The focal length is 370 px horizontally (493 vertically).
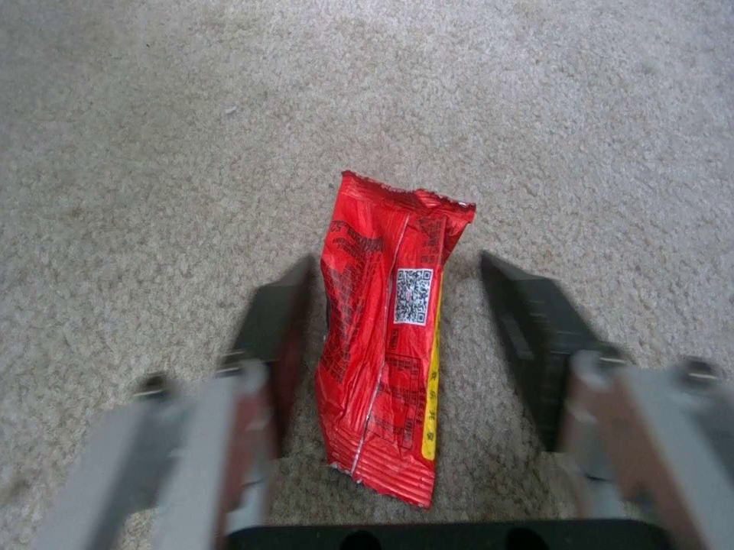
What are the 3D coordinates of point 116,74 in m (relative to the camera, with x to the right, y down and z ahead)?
(-0.115, -0.068, 0.167)

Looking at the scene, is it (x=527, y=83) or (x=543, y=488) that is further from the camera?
(x=527, y=83)

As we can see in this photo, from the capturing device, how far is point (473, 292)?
133 millimetres

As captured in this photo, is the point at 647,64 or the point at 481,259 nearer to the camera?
the point at 481,259

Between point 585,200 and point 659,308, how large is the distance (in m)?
0.04

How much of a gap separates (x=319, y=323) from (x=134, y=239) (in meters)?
0.07

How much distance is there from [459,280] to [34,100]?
18.6 centimetres

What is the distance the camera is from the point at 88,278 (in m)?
0.12

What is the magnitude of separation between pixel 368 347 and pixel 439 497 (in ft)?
0.12

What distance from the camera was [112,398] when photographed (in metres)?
0.11

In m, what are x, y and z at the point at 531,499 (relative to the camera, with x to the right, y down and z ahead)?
(0.047, 0.050, 0.108)

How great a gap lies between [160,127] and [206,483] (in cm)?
13.6

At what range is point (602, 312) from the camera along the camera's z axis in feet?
0.43

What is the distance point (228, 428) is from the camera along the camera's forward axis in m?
0.07

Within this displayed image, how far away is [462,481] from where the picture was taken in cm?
10.8

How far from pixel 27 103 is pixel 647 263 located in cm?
25.9

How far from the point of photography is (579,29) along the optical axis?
20.8 cm

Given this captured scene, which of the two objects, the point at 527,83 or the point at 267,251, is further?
the point at 527,83

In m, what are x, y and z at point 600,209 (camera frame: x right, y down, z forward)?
(0.096, -0.020, 0.153)

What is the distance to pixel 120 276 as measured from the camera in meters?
0.13

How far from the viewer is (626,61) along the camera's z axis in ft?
0.65
